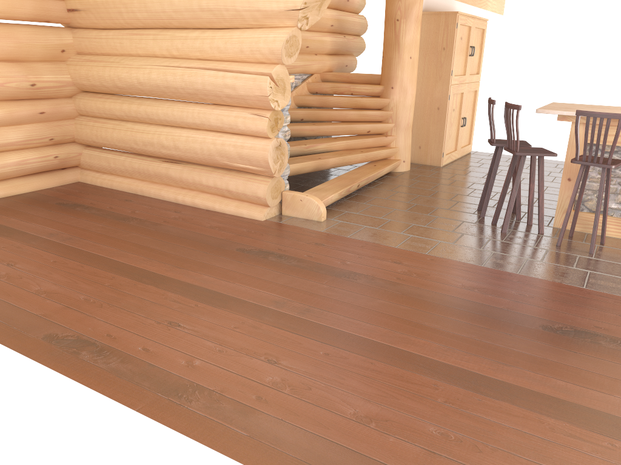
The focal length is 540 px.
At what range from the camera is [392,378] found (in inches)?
121

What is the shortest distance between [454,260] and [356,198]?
86.6 inches

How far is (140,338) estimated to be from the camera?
3404 millimetres

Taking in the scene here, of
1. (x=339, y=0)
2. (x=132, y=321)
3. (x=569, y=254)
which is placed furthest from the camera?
(x=339, y=0)

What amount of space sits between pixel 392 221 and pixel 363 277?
167 cm

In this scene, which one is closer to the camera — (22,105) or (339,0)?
(22,105)

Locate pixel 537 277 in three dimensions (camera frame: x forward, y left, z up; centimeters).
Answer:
(454, -192, -38)

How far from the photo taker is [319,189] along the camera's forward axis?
6439 mm

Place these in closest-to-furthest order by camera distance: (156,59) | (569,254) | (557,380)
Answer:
(557,380), (569,254), (156,59)

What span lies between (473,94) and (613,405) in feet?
26.2

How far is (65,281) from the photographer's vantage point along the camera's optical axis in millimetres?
4188

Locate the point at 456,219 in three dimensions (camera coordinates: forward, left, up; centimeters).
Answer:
(609, -165, 15)

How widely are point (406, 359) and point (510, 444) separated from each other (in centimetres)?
82

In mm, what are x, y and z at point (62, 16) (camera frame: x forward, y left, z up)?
(6681, 3085, 2693)

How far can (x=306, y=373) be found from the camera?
3.08 metres

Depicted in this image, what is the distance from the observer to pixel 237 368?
10.2 feet

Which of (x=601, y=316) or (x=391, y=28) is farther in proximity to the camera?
(x=391, y=28)

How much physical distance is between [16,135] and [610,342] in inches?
256

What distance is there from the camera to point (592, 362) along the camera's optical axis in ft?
10.8

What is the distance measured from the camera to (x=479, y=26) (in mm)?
9277

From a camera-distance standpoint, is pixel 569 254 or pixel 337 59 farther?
pixel 337 59

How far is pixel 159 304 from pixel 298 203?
2.42 m

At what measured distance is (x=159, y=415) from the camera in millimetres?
2697
